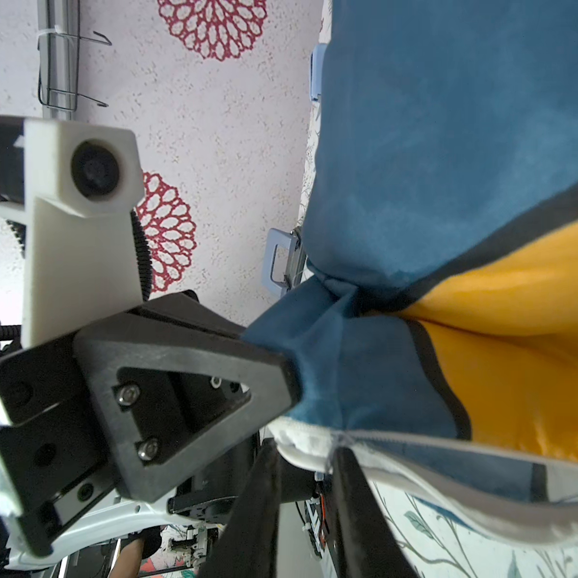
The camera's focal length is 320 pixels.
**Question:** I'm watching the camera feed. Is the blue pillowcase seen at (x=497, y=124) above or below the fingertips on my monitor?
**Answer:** The blue pillowcase seen at (x=497, y=124) appears above the fingertips in the image.

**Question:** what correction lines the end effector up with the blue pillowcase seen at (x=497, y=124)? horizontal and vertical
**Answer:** Right: 1 inch; up: 3 inches.

